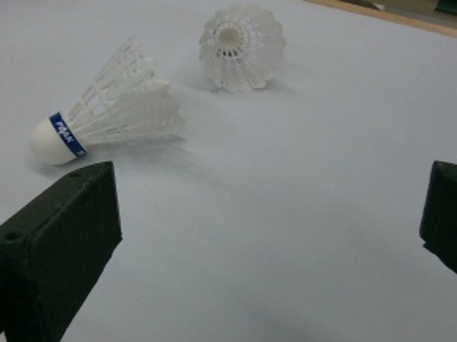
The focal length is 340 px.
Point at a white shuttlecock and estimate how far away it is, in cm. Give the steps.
Pixel: (241, 41)
Edges: (242, 5), (242, 90)
Apparent span = 90 - 5 = 85 px
Physical span: about 6.0 cm
Depth = focal length * physical span / apparent span = 340 * 6.0 / 85 = 24.0 cm
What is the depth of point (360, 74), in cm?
29.4
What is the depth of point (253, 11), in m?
0.24
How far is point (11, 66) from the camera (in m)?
0.26
